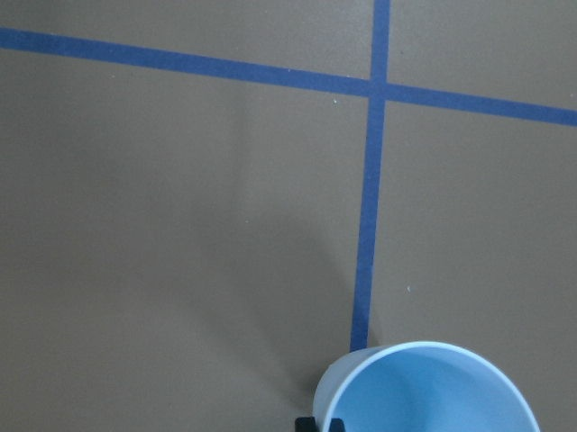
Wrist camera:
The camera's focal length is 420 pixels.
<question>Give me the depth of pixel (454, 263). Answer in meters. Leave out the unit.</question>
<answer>0.246</answer>
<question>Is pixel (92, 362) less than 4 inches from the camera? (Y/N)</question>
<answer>N</answer>
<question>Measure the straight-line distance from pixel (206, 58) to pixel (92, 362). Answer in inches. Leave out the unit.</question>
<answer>6.6</answer>
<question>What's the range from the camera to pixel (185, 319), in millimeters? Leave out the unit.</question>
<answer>218</answer>
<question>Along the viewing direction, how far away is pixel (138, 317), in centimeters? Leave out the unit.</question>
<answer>21.4</answer>
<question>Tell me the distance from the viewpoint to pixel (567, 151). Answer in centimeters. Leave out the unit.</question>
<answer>26.0</answer>
